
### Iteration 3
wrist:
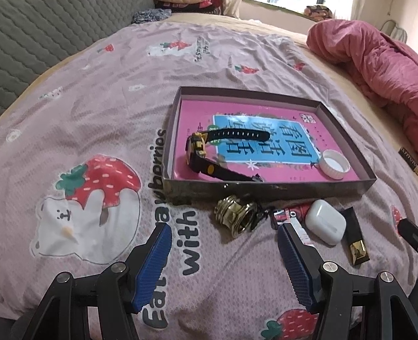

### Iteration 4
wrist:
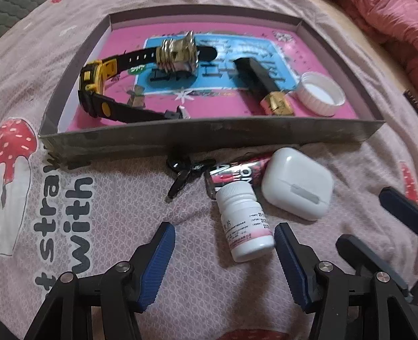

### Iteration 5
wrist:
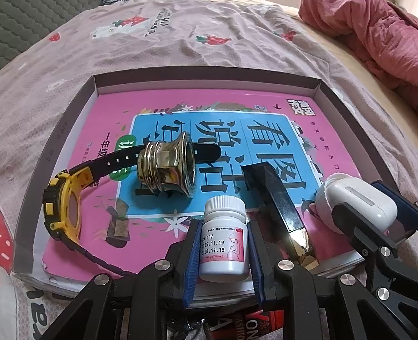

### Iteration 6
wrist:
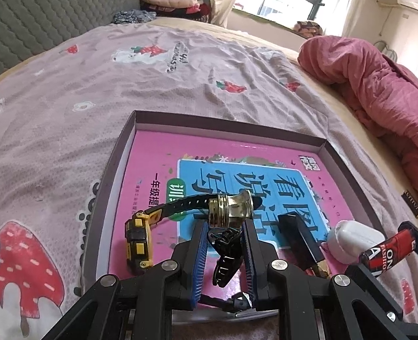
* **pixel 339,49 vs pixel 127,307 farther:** pixel 339,49
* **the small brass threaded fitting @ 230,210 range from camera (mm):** 155
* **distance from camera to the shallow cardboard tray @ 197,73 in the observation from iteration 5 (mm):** 222
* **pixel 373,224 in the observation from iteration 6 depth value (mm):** 190
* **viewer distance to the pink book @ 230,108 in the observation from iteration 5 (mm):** 214
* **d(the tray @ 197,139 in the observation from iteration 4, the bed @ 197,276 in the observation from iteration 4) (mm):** 90
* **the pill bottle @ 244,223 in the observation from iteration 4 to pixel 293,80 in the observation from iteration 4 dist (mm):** 167
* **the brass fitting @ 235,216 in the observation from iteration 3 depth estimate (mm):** 195
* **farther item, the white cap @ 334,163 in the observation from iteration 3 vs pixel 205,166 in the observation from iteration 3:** white cap @ 334,163 in the observation from iteration 3
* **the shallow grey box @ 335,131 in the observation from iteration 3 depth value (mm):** 332
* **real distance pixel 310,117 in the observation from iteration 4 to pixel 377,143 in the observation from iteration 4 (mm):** 119
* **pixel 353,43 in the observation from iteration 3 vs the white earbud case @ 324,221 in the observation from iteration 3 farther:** pixel 353,43 in the observation from iteration 3
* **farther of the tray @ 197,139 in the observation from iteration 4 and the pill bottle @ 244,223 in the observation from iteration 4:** tray
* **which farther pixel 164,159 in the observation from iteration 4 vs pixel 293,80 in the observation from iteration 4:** pixel 293,80 in the observation from iteration 4
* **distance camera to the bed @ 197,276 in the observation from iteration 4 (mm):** 117
